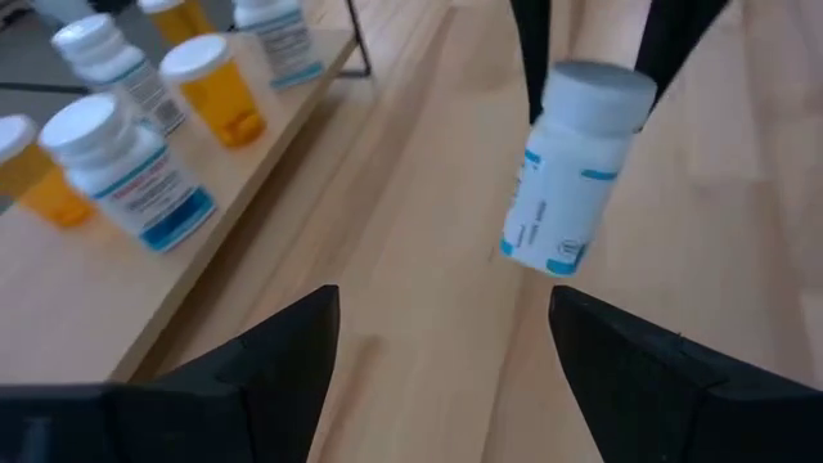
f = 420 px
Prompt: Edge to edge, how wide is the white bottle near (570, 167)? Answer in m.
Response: The white bottle near (570, 167): about 0.037 m.

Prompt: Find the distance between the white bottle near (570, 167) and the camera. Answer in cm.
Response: It's about 16.2 cm away.

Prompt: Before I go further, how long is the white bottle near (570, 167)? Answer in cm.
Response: Best guess, 9.1 cm.

